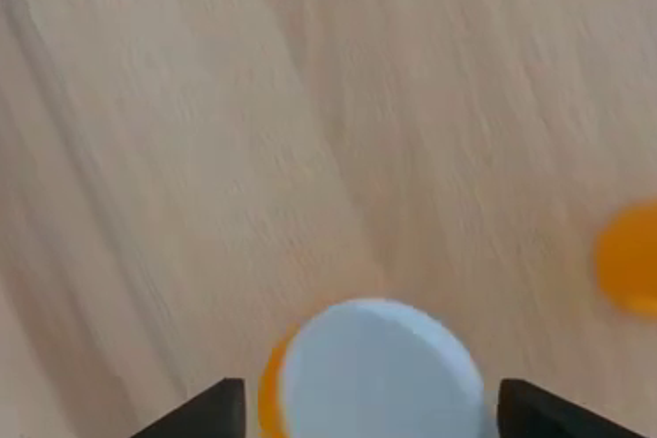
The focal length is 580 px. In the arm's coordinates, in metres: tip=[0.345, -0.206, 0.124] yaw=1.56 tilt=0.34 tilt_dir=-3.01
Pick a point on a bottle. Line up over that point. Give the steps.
Bottle: pixel (368, 414)
Going straight down, the gripper lands at: (377, 399)
Error right in the image ≈ -0.002 m
Error up in the image ≈ 0.002 m
Image right, in the arm's axes = (cos(yaw), sin(yaw)) = (cos(1.56), sin(1.56)) = (0.011, 1.000)
Image up, in the arm's axes = (-sin(yaw), cos(yaw)) = (-1.000, 0.011)
Move = error right * image right + error up * image up = -0.002 * (0.011, 1.000) + 0.002 * (-1.000, 0.011) = (-0.002, -0.002) m
Goal = tip + move = (0.345, -0.206) + (-0.002, -0.002) = (0.343, -0.208) m
Distance to move = sqrt((-0.002)^2 + (-0.002)^2) = 0.003 m
Already lined up (within 0.02 m)? 0.003 < 0.02, so yes
